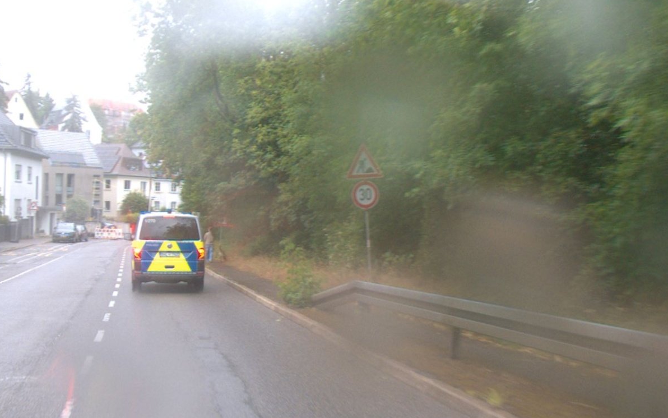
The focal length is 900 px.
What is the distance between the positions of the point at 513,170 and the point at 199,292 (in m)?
9.90

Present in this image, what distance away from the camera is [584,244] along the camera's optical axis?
1419 cm

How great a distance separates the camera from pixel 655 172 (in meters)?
11.3

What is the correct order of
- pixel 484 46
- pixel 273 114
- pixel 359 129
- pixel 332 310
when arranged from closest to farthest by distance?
pixel 484 46 → pixel 332 310 → pixel 359 129 → pixel 273 114

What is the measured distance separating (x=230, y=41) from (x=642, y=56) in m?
24.8

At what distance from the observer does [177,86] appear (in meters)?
42.9

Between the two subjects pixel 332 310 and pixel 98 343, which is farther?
pixel 332 310

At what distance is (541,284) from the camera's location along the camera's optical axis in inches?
608

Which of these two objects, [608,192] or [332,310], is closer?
[608,192]

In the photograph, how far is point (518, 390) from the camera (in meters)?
7.93

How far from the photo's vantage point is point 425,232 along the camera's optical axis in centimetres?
2104

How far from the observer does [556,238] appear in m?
14.9

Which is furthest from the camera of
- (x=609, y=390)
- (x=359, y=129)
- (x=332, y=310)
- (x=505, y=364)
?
(x=359, y=129)

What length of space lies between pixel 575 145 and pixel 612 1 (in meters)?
3.16

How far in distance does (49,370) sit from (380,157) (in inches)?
466

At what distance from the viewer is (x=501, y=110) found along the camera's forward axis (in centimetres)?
1608

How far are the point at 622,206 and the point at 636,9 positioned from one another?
11.3 ft

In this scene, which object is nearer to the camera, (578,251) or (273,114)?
(578,251)

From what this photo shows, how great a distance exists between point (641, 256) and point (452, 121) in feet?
10.6

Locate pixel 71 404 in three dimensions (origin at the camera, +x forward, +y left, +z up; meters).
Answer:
(8.06, 2.38, -1.69)

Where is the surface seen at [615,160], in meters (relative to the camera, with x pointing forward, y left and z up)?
(13.56, -4.15, 0.68)

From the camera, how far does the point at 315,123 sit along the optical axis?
25783 mm

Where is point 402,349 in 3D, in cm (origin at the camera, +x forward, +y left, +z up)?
(1091, -83, -161)
